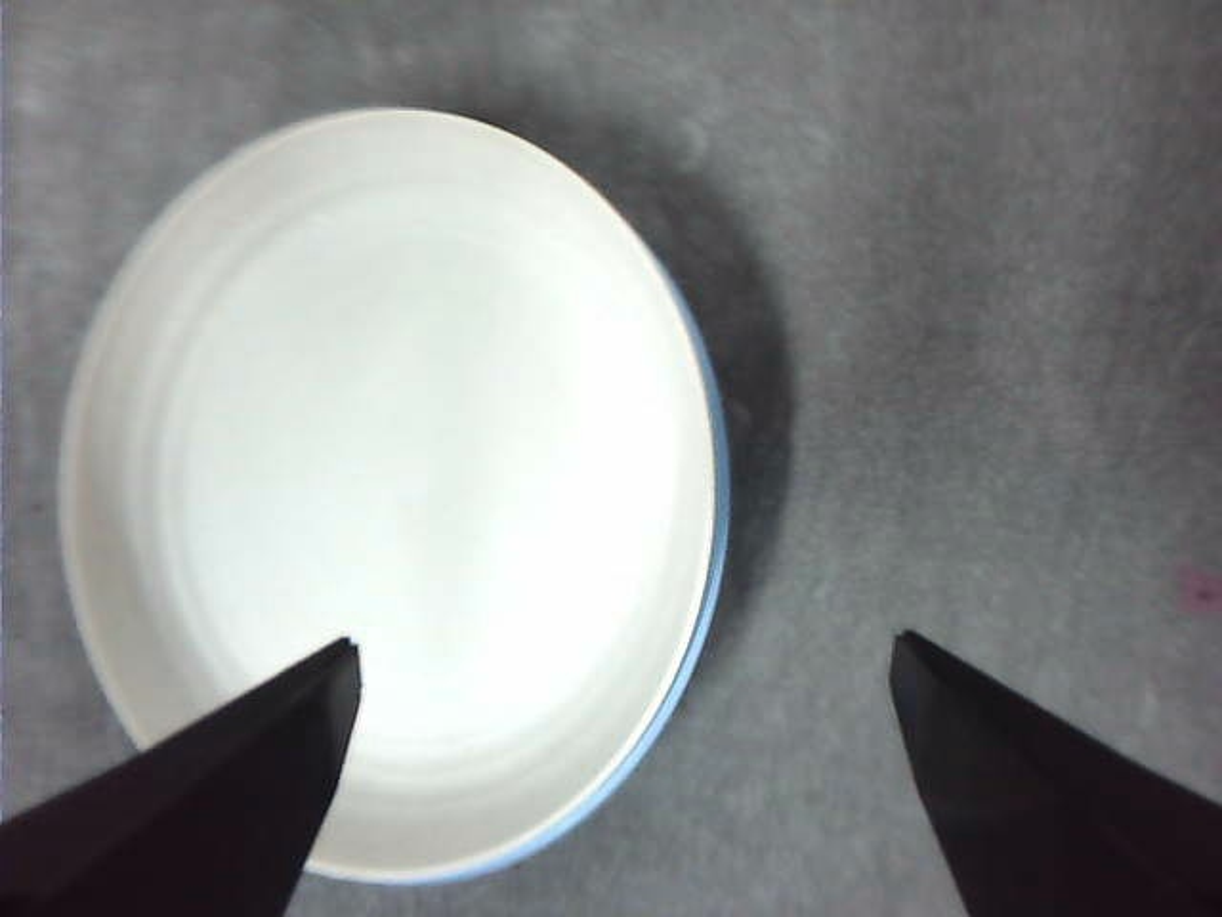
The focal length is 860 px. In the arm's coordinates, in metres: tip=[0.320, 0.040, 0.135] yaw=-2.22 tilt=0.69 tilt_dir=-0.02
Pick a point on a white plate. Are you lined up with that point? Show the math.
White plate: at (396, 405)
Going straight down, the gripper lands at: (809, 639)
Error right in the image ≈ -0.125 m
Error up in the image ≈ 0.067 m
Image right, in the arm's axes = (cos(yaw), sin(yaw)) = (cos(-2.22), sin(-2.22)) = (-0.605, -0.797)
Image up, in the arm's axes = (-sin(yaw), cos(yaw)) = (0.797, -0.605)
Move = error right · image right + error up · image up = -0.125 · (-0.605, -0.797) + 0.067 · (0.797, -0.605) = (0.129, 0.059) m
New position = tip + move = (0.320, 0.040) + (0.129, 0.059) = (0.449, 0.099) m
Distance to move = √(0.129² + 0.059²) = 0.142 m
Lined up (within 0.02 m)? 0.142 ≥ 0.02, so no
